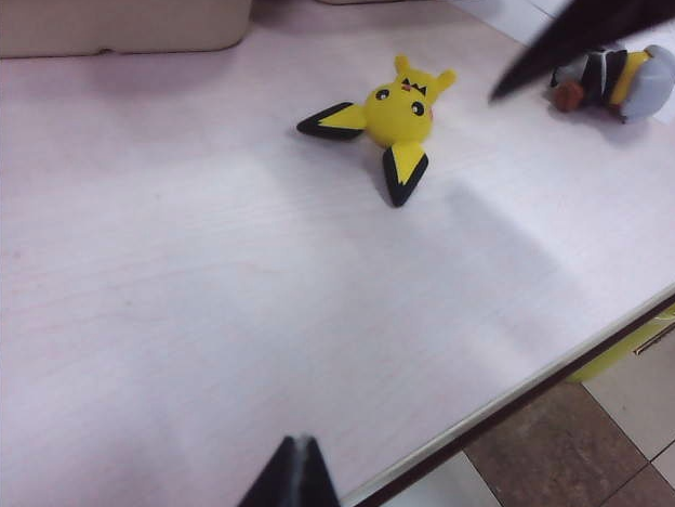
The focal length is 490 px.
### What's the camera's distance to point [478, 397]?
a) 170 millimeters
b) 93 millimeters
a) 170 millimeters

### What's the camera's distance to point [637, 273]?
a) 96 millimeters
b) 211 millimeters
b) 211 millimeters

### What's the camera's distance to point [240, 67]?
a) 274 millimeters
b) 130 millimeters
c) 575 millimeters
a) 274 millimeters

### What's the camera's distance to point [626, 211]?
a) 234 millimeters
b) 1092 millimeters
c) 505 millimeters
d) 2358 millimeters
a) 234 millimeters

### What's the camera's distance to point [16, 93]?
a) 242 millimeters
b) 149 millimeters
a) 242 millimeters

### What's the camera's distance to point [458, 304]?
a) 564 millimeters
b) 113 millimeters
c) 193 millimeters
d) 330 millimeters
c) 193 millimeters

